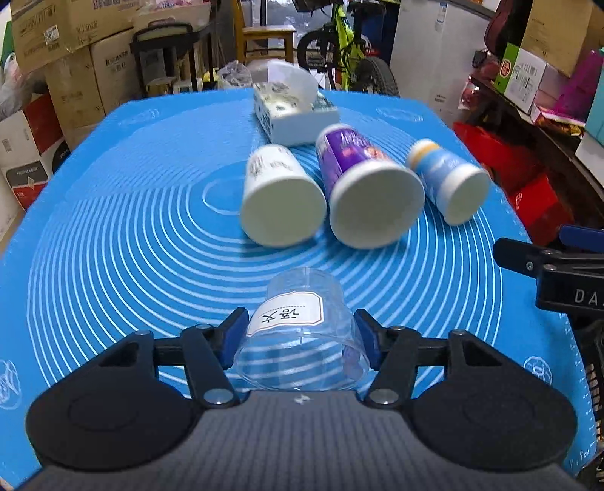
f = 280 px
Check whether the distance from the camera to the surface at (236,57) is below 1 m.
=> no
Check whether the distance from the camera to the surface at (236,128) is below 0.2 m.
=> no
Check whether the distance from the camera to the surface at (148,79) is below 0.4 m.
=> no
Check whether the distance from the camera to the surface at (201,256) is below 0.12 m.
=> no
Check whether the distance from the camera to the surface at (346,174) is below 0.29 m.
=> yes
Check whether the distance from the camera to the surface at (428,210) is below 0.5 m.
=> yes
